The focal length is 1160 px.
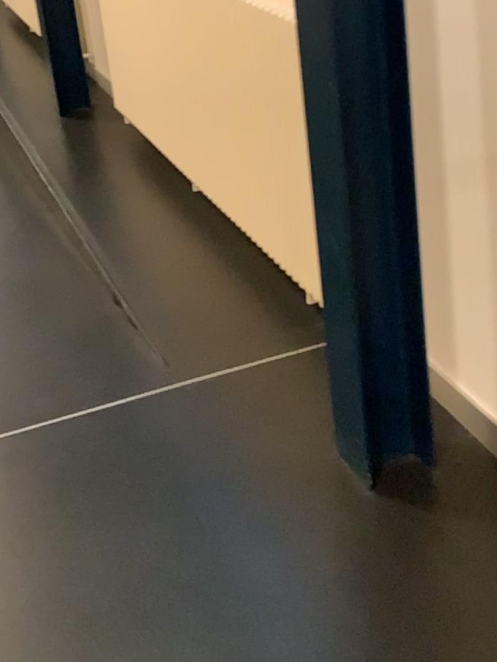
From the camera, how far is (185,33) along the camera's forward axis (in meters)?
3.52

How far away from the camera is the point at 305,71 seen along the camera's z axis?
2.10 m

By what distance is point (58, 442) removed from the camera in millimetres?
2705

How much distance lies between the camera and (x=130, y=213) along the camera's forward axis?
3973 mm

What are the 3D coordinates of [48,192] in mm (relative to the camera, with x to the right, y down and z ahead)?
(-773, -535, 4430)

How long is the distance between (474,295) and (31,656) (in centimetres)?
109

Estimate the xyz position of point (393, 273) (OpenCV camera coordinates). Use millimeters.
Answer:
(274, -109, 2204)

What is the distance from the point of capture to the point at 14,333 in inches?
130

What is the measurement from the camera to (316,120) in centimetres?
211

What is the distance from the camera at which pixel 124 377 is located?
2.97m

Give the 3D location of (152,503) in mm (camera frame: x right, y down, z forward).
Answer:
(-199, 351, 2451)

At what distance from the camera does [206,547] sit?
2.30 m

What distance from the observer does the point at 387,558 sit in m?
2.22
